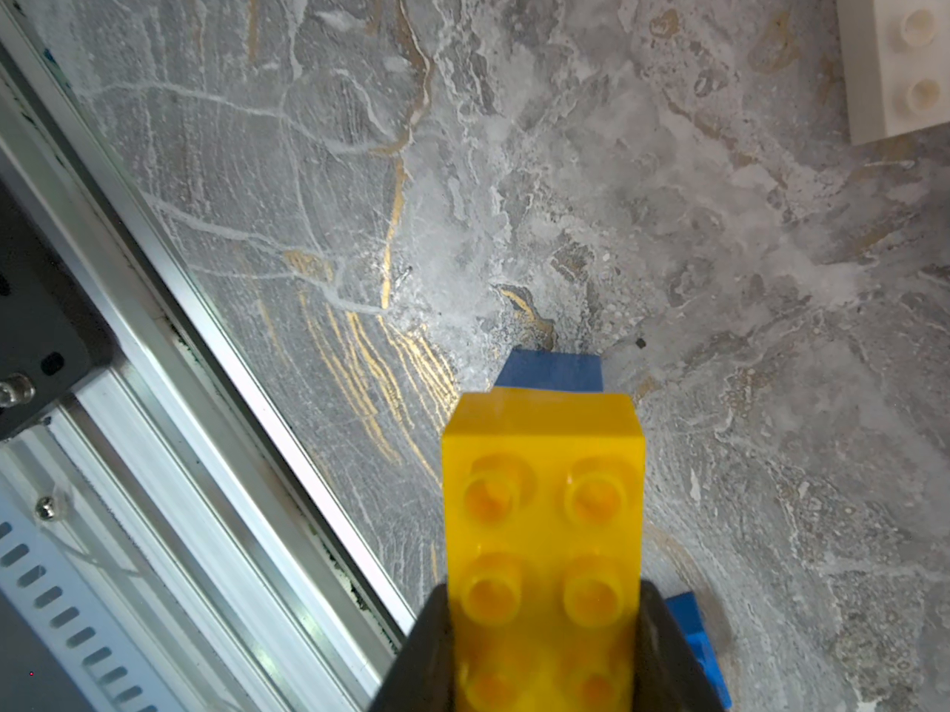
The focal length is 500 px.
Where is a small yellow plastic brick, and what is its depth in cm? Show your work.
Pixel: (543, 454)
Edge pixels: (449, 583), (638, 583)
Size in the image = 638 - 449 = 189 px
Real size ≈ 2.9 cm
Distance = focal length × real size / size in the image = 500 × 2.9 / 189 = 7.7 cm
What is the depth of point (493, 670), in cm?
7.8
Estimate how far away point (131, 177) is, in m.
0.18
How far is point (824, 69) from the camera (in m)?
0.15
